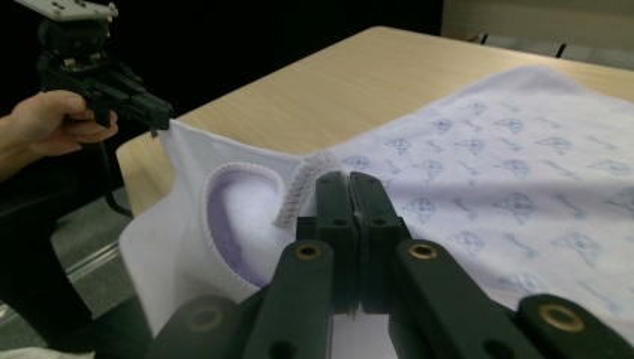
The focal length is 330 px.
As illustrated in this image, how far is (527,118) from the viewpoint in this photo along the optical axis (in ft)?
1.261

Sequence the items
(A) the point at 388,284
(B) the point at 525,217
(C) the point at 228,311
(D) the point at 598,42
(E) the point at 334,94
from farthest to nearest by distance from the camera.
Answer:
(D) the point at 598,42
(E) the point at 334,94
(B) the point at 525,217
(A) the point at 388,284
(C) the point at 228,311

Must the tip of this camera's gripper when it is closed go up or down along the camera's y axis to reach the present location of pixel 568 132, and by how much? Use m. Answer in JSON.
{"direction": "up", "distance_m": 0.058}

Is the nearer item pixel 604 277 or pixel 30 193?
pixel 604 277

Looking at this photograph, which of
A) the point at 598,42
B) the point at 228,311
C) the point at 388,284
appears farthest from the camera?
the point at 598,42

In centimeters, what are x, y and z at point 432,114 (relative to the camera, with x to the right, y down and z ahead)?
(15.4, -8.6, 43.0)

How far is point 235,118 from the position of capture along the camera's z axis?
550mm

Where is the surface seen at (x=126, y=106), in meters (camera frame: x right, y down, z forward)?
(-0.189, -0.072, 0.321)

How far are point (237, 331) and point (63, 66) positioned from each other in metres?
0.382

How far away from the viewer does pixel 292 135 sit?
1.547ft

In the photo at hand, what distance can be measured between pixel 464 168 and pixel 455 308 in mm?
320

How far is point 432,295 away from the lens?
0.191 ft

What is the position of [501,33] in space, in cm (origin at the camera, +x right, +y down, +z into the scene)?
(89.4, -70.3, 155.8)

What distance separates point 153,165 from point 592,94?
1.982 ft

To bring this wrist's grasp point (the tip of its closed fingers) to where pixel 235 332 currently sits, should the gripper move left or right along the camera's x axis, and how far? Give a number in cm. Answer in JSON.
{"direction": "left", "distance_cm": 2.2}

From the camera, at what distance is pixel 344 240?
3.17 inches

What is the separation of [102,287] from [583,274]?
150.9 centimetres

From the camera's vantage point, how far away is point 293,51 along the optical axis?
1.210 m

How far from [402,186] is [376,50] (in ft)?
1.301

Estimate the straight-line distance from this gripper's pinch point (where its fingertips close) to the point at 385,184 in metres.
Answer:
0.242

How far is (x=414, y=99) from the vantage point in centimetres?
47.3

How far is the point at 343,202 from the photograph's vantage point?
93 mm

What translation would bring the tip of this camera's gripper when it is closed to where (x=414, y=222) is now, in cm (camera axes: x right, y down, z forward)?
(8.2, 3.3, 18.9)

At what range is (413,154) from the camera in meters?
0.376

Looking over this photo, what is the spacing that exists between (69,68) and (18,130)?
89 mm

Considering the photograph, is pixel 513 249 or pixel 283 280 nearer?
pixel 283 280

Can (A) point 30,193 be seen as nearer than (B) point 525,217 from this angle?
No
